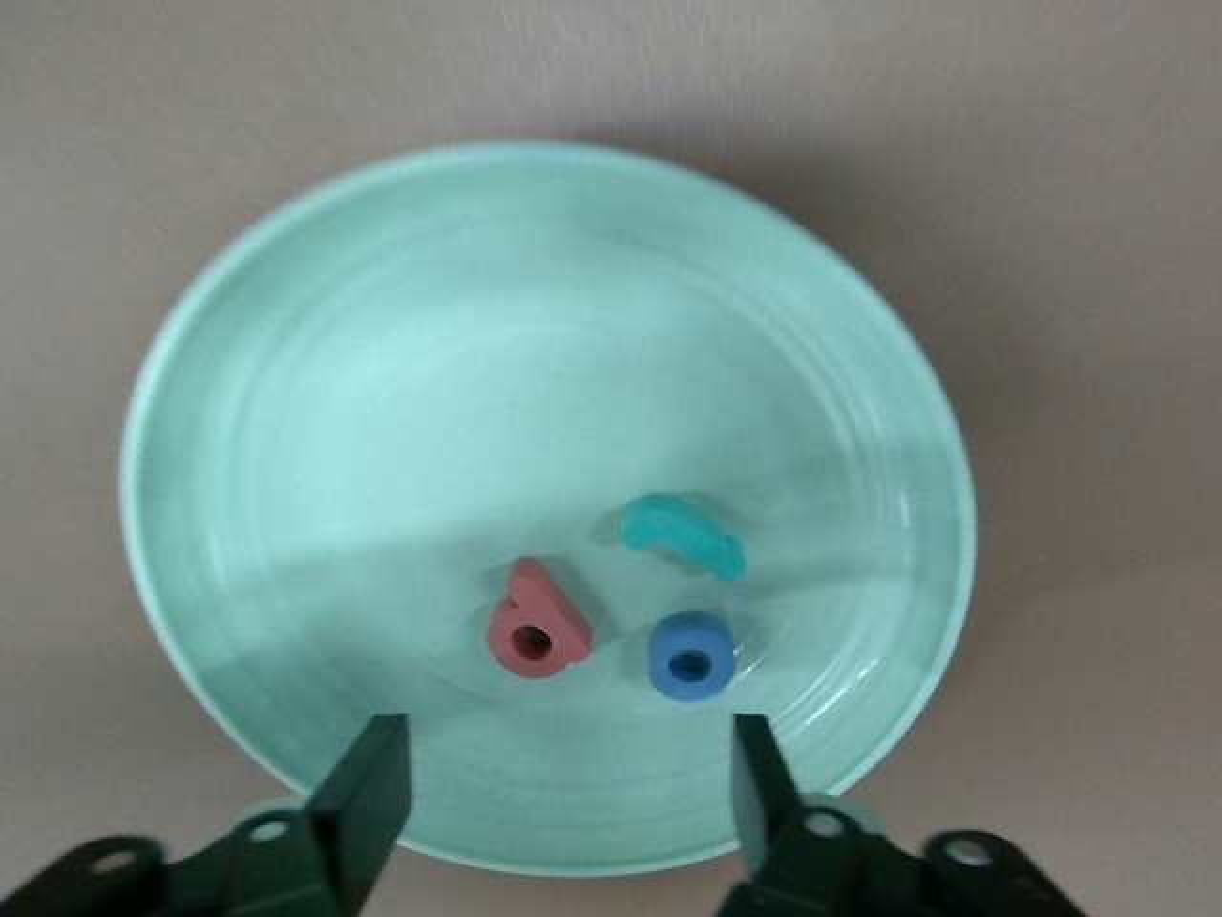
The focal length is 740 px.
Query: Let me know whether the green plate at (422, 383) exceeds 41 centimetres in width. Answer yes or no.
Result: No
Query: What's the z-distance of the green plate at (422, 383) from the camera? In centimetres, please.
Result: 17.6 centimetres
